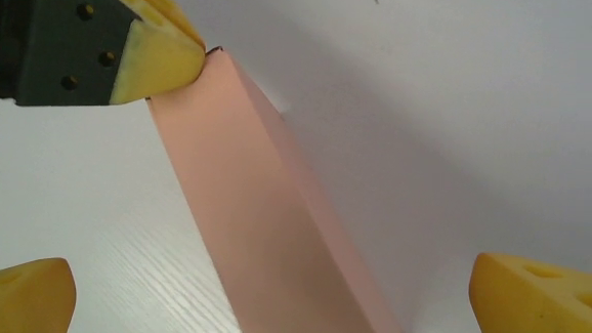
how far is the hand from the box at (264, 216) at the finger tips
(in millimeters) roughly 52 millimeters
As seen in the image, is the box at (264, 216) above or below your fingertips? above
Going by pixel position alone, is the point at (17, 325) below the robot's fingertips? yes
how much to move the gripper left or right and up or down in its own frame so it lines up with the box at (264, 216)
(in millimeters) left by 2 millimeters; down by 21 millimeters
